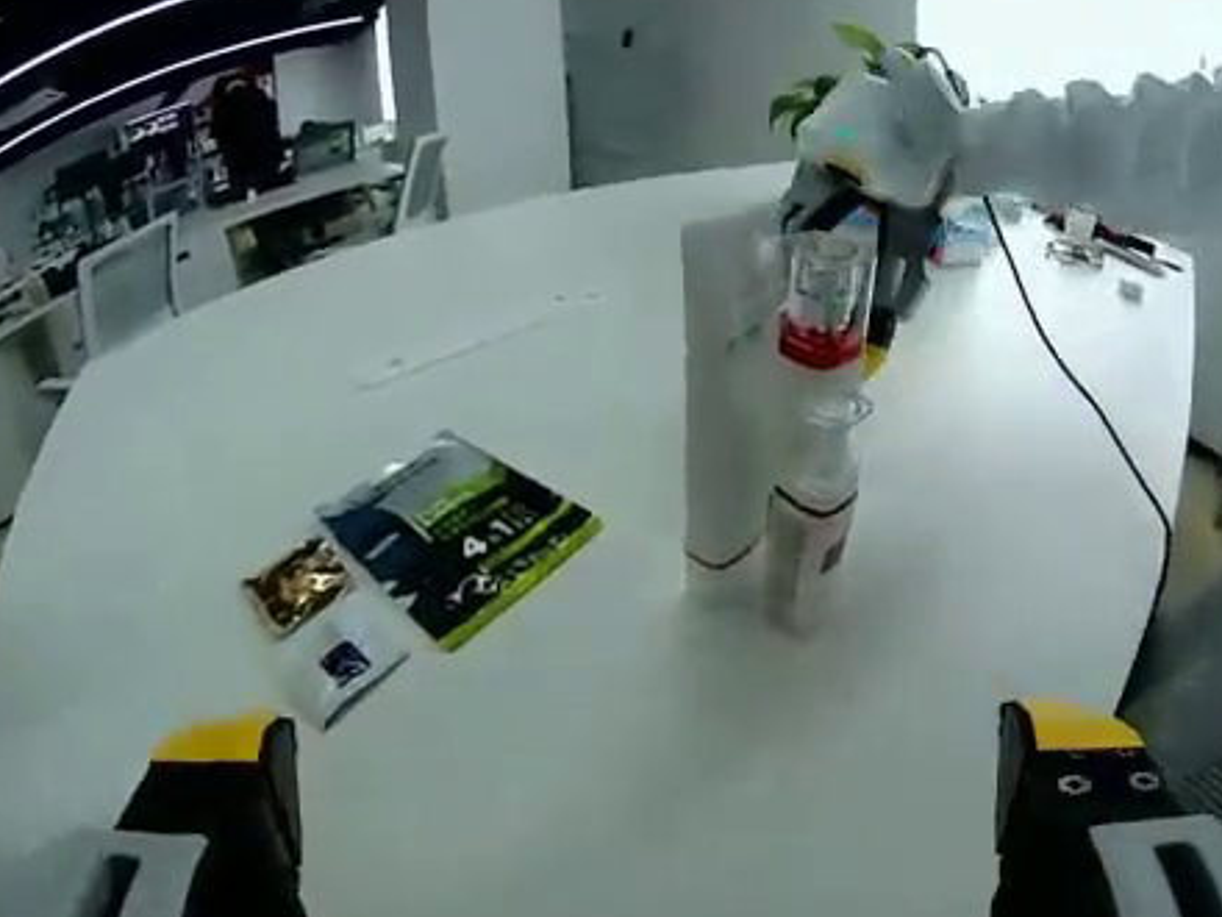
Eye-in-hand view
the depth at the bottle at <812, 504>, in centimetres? 22.1
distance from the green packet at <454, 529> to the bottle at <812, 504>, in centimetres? 21.4
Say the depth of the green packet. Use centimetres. 33.5
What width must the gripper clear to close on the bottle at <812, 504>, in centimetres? 3.5
